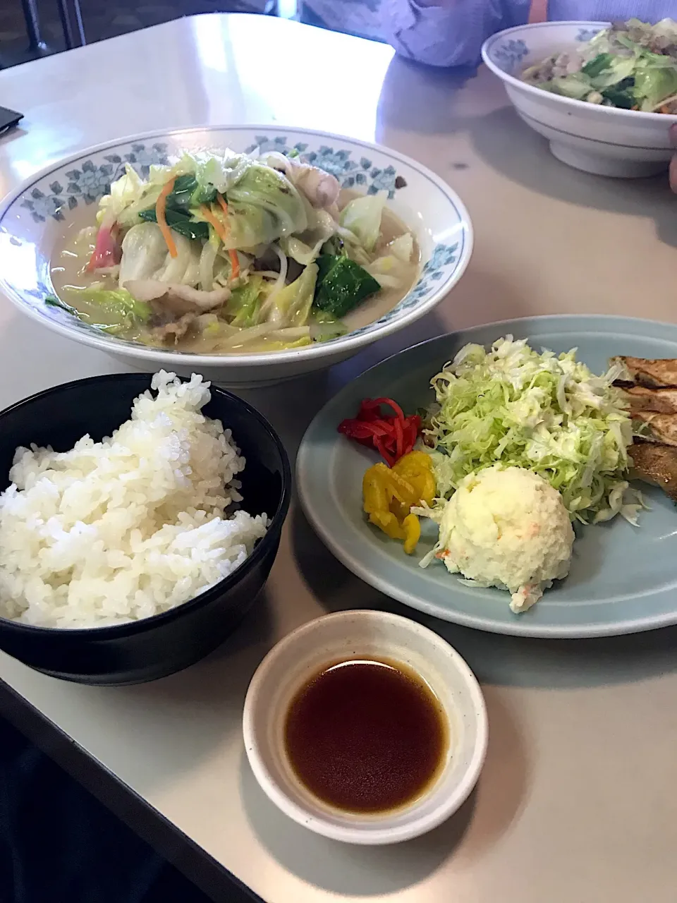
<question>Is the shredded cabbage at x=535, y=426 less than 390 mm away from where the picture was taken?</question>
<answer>no</answer>
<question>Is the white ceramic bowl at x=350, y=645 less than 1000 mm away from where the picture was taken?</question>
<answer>yes</answer>
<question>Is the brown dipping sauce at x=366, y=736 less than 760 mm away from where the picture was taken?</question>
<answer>yes</answer>
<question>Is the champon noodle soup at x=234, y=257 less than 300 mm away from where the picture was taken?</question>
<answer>no</answer>
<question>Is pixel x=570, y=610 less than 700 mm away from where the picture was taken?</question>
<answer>yes</answer>
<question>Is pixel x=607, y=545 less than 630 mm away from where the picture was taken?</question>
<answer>yes</answer>
